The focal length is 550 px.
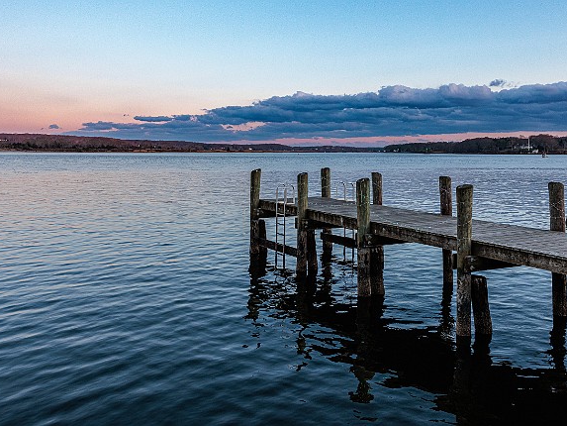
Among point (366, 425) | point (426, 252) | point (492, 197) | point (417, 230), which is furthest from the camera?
point (492, 197)

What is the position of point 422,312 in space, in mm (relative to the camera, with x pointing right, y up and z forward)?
(3903, -2801, 15260)

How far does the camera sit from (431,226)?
48.1ft

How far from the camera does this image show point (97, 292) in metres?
17.0

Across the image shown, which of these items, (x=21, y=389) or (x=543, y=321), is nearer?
(x=21, y=389)

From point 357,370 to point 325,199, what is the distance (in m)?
12.4

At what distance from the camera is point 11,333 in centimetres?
1329

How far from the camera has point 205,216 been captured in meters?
35.8

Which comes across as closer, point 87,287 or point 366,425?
point 366,425

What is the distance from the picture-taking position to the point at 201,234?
28.6 m

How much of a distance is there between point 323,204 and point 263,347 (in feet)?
30.5

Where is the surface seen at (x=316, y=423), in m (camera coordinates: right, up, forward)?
(0.55, -3.52, 9.14)

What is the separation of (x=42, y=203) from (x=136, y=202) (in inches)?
276

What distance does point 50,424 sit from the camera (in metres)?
8.99

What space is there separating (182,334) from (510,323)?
843cm

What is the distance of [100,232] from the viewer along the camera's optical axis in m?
29.0

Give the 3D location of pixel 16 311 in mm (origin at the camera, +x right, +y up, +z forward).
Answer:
(-7186, -2652, 15013)

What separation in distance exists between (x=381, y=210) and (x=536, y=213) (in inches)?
814

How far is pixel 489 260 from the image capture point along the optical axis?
12.1 meters

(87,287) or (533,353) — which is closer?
(533,353)

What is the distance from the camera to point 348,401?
9.98m

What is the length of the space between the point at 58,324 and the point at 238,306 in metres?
4.80

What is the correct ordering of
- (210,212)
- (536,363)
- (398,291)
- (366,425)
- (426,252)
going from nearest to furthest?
(366,425)
(536,363)
(398,291)
(426,252)
(210,212)
